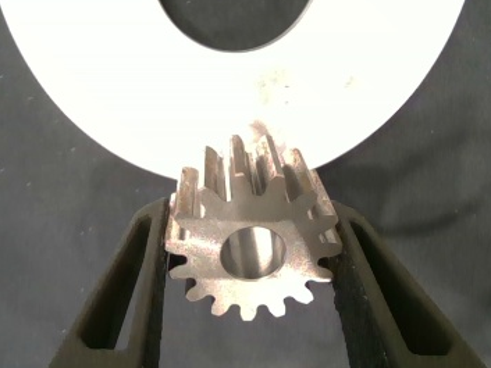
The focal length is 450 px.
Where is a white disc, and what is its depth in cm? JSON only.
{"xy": [160, 93], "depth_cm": 14.5}
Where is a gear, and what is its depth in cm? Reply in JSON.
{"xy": [251, 231], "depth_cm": 11.3}
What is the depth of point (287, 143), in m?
0.154
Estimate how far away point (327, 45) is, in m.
0.141
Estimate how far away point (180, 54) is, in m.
0.140
